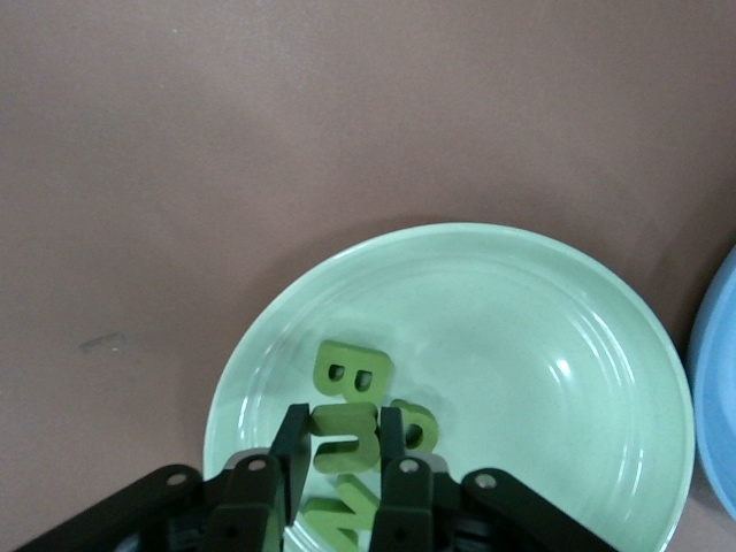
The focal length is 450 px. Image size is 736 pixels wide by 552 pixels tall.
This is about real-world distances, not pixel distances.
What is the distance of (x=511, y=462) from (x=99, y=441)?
0.18 metres

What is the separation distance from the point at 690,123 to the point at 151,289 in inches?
9.34

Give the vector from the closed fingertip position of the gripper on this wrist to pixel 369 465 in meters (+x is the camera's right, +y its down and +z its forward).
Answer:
(0.010, 0.000, -0.013)

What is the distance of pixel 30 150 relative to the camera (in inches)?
6.99

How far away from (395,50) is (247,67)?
0.193ft

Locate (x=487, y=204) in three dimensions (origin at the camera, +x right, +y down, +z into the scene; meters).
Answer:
(0.048, -0.032, 0.187)

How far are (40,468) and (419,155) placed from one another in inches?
8.53

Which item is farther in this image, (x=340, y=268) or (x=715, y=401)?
(x=715, y=401)

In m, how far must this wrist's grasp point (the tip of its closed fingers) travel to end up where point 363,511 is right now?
0.05

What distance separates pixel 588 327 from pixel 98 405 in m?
0.21

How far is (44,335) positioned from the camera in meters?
0.19

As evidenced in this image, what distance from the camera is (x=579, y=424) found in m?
0.20

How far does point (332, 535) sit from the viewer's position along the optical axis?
200 mm

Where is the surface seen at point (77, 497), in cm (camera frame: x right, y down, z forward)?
(-13.4, 9.9, 20.1)

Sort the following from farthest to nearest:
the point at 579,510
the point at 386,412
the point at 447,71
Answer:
the point at 579,510, the point at 447,71, the point at 386,412

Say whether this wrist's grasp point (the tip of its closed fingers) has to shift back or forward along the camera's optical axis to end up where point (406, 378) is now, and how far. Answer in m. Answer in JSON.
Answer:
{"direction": "forward", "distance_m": 0.029}

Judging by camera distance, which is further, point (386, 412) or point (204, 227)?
point (204, 227)

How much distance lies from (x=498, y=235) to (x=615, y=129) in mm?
77

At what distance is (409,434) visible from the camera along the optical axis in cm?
19.4

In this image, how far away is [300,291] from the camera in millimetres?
162

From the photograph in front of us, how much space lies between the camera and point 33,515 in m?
0.20

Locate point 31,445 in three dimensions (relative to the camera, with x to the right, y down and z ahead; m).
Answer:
(-0.151, 0.073, 0.197)

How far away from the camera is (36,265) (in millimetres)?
185

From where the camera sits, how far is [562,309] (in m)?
0.18

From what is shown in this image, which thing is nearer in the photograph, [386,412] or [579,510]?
[386,412]

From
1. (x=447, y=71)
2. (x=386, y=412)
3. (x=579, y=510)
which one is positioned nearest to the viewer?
(x=386, y=412)

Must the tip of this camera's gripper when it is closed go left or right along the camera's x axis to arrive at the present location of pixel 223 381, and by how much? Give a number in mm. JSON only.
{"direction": "left", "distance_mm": 45}
